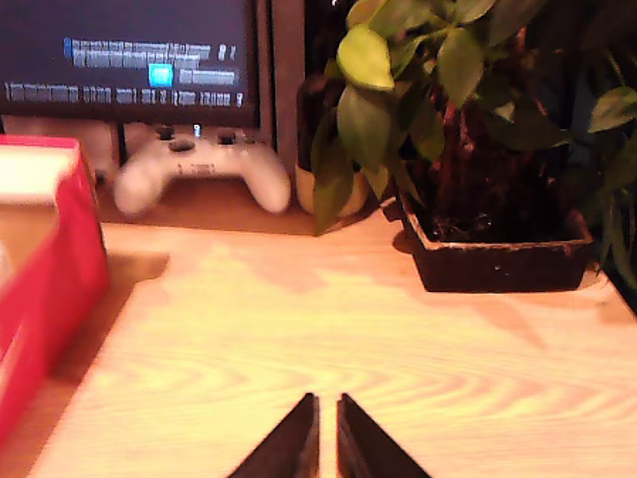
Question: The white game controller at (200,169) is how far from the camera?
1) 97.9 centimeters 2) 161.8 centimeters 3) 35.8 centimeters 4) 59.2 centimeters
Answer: 4) 59.2 centimeters

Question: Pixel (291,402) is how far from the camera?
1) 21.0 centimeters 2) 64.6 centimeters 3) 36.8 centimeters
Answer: 3) 36.8 centimeters

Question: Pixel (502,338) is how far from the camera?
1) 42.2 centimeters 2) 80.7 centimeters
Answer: 1) 42.2 centimeters

